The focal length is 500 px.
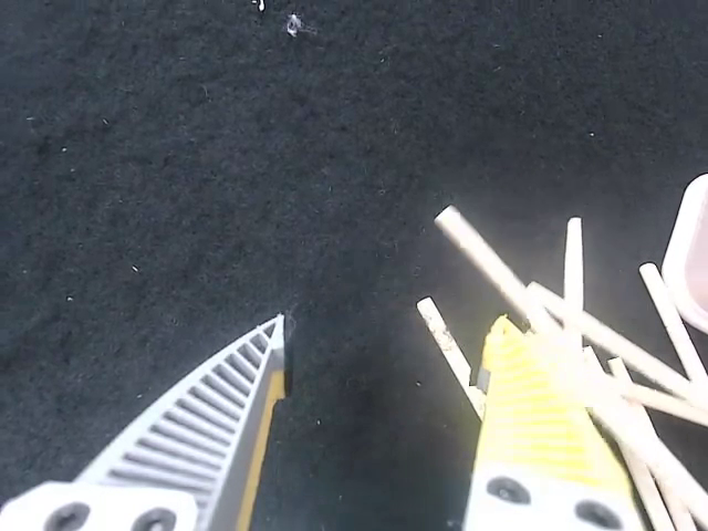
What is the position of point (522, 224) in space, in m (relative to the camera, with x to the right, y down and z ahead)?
(0.069, -0.013, 0.193)

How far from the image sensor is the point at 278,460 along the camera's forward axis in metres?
0.155

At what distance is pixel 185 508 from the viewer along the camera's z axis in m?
0.074

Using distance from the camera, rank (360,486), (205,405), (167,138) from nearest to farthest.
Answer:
(205,405)
(360,486)
(167,138)

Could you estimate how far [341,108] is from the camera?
0.202 metres

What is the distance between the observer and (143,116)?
19.0 centimetres

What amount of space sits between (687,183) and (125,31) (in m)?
0.237

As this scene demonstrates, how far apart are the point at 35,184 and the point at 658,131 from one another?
24.7 cm

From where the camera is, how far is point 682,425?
171mm

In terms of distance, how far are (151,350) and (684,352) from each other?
18.4 cm

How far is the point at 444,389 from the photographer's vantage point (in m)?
0.169

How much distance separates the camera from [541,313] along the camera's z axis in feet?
0.585

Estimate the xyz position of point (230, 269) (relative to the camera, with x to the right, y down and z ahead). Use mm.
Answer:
(-38, 4, 174)

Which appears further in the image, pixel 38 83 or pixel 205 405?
pixel 38 83

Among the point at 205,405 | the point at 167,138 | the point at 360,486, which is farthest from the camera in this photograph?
the point at 167,138

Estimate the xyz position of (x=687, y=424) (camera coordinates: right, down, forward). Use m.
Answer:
(0.118, 0.056, 0.171)

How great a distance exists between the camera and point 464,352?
0.570 ft

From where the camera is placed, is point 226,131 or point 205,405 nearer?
point 205,405

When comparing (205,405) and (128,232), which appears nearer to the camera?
(205,405)

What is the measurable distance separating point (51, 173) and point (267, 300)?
0.292 ft

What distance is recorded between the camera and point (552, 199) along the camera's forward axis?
19.9cm

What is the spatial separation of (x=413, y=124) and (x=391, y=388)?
10.5 cm

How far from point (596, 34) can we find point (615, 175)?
2.94 inches
